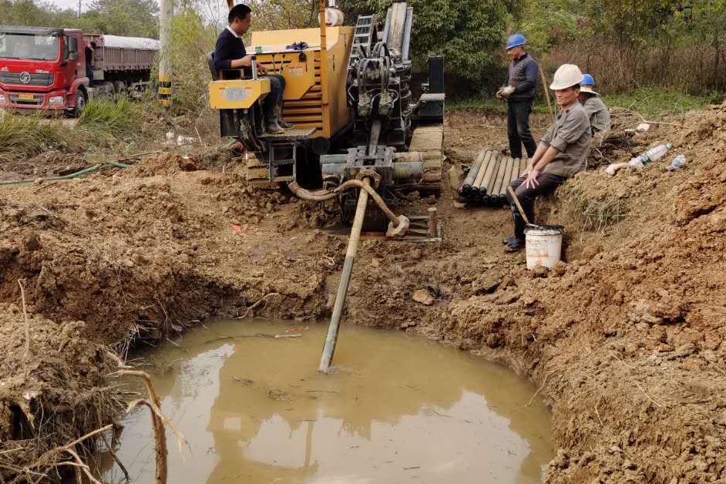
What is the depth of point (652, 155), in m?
6.492
